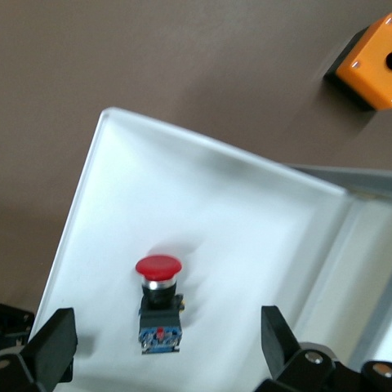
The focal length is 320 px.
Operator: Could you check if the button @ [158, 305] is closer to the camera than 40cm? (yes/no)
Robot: yes
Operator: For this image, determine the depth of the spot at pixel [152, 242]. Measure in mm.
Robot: 277mm, roughly.
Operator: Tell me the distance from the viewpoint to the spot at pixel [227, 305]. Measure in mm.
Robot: Approximately 294mm.
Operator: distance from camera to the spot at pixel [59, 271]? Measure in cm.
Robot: About 27.3cm from the camera.
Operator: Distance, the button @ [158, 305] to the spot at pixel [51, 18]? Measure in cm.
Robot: My estimate is 35.6cm.
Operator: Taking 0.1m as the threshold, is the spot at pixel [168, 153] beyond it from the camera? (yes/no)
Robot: yes
